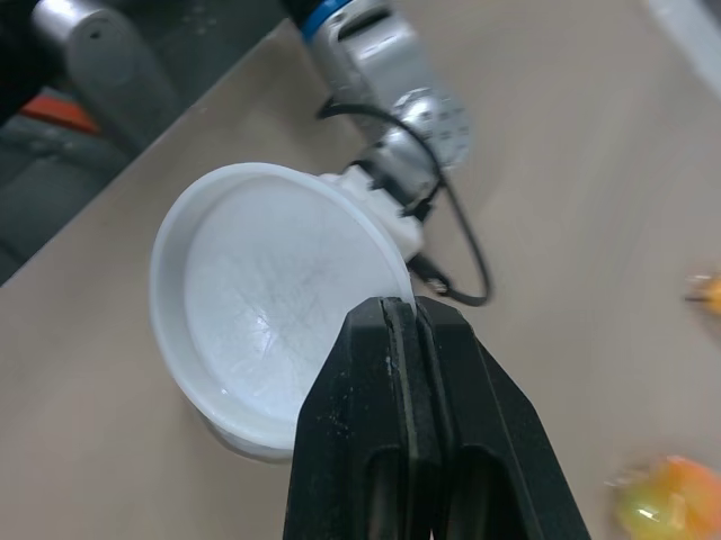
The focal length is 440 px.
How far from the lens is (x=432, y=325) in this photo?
7.5 cm

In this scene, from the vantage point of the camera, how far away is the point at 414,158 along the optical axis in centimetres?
25.6

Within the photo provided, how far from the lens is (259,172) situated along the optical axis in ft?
0.345

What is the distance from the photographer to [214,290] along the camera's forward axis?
0.122m

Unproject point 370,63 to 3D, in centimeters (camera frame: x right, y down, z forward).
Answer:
(0.6, -12.4, 26.5)

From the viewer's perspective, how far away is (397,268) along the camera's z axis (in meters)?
0.097

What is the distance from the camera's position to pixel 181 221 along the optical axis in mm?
118

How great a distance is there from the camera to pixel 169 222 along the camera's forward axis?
0.387 ft

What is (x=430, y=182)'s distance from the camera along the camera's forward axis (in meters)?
0.263

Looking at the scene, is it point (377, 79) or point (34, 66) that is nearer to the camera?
point (377, 79)

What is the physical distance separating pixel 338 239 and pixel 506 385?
0.177 feet

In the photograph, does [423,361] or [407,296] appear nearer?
[423,361]

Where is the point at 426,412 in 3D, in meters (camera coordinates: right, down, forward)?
(0.009, 0.020, 0.061)

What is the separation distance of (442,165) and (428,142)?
16 millimetres

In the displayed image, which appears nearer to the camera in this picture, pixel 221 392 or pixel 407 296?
pixel 407 296

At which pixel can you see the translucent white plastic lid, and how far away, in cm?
(272, 293), 11.9 cm

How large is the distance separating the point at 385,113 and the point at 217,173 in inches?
6.97

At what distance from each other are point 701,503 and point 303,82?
463mm
